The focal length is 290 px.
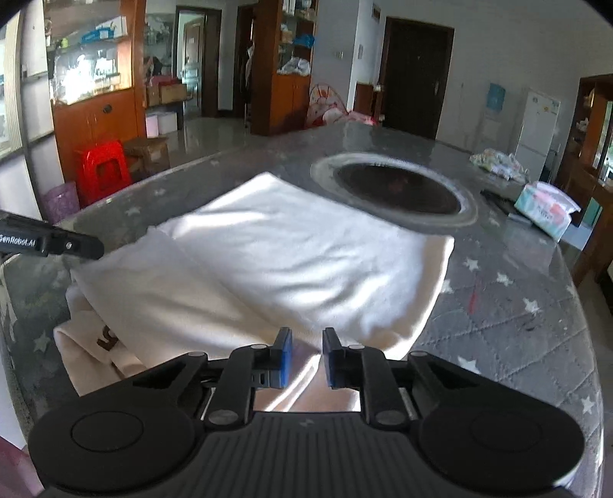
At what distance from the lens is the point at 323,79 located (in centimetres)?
325.9

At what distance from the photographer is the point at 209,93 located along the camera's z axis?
157.51 inches

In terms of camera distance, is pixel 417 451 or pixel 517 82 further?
pixel 517 82

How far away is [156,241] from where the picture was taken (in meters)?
0.237

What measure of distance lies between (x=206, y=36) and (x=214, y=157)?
4836mm

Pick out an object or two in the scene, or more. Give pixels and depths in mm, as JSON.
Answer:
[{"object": "table", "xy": [517, 307], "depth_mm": 246}, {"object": "red stool", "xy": [102, 172], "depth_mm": 1369}, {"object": "round dark inset", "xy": [399, 188], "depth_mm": 473}, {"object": "tissue pack", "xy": [544, 211], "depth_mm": 391}]

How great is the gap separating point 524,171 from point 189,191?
1.023m

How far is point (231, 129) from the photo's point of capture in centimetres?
355.4

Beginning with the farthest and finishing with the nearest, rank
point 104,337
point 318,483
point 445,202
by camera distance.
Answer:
1. point 445,202
2. point 104,337
3. point 318,483

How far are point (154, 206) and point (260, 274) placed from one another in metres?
0.214

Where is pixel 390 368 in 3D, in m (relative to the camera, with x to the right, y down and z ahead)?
(0.025, 0.031, 0.079)

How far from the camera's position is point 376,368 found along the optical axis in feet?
0.254

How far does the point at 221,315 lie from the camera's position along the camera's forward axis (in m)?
0.189

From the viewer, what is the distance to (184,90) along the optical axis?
3.218m

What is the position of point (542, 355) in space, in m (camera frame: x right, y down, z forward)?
(0.228, 0.088, 0.194)

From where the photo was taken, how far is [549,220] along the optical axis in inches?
15.30

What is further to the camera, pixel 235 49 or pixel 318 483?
pixel 235 49

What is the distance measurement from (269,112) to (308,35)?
1345mm
